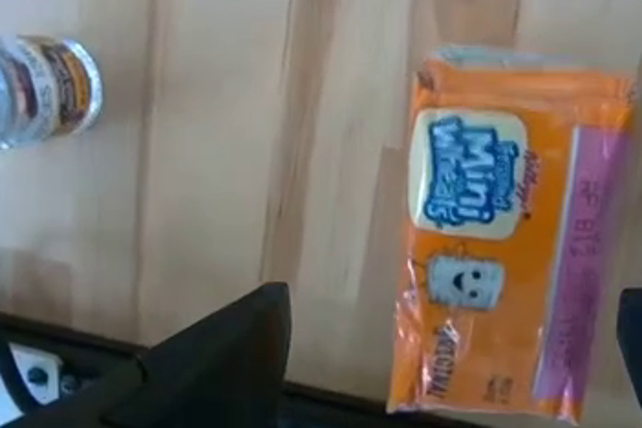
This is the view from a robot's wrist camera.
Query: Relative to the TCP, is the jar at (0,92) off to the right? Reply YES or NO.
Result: NO
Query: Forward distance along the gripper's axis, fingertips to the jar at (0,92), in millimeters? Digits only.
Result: 98
